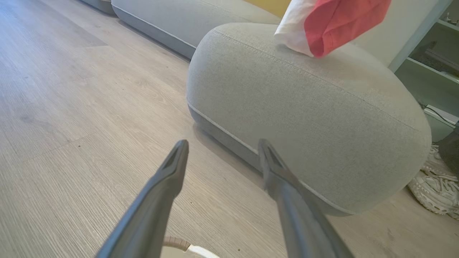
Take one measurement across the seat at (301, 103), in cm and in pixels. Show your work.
Actual size ≈ 56.8 cm
Opposite edges: (201, 40), (414, 175)
Size in the image = √((414 - 201)² + (175 - 40)²) = 252 px
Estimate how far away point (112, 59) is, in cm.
85.4
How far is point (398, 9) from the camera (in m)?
1.176
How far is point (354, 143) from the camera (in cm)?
33.1
